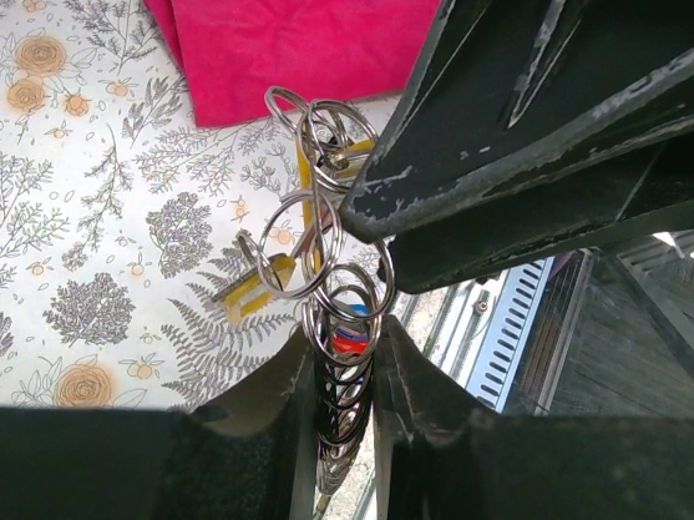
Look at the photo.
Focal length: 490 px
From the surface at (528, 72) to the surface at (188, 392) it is 0.353 m.
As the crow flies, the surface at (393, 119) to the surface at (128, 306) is 0.340 m.
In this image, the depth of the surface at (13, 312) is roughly 0.365 m.
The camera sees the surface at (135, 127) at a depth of 0.423 m.
